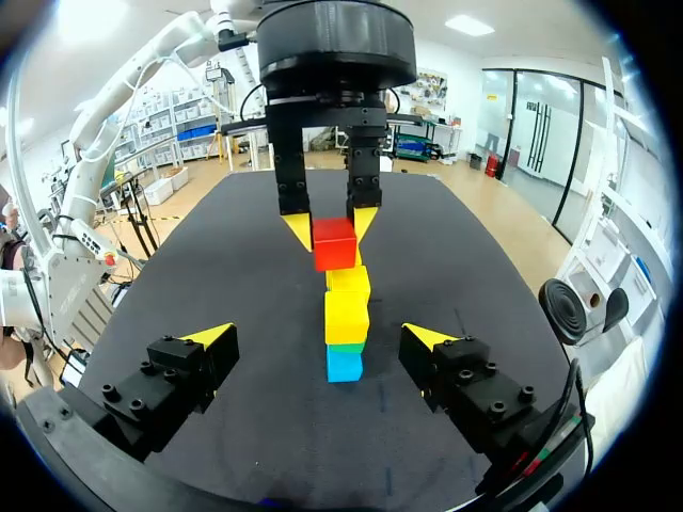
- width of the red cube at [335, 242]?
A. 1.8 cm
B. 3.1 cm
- B
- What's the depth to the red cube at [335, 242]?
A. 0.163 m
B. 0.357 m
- A
